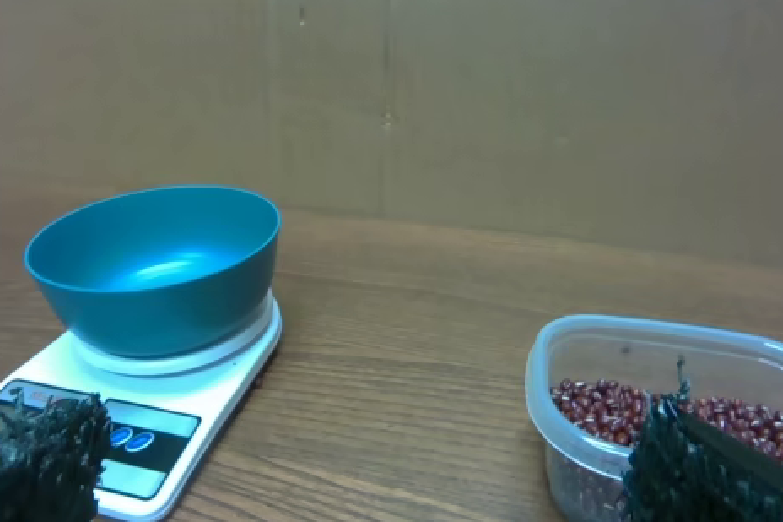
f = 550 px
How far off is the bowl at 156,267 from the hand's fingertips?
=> The bowl at 156,267 sits 40 centimetres from the gripper's fingertips.
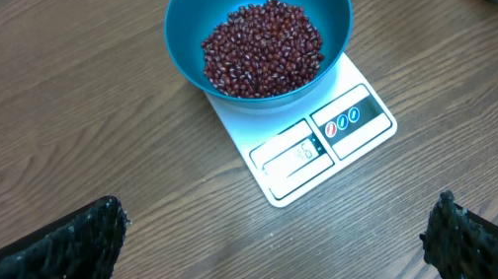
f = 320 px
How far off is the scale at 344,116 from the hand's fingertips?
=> The scale at 344,116 sits 25 centimetres from the gripper's fingertips.
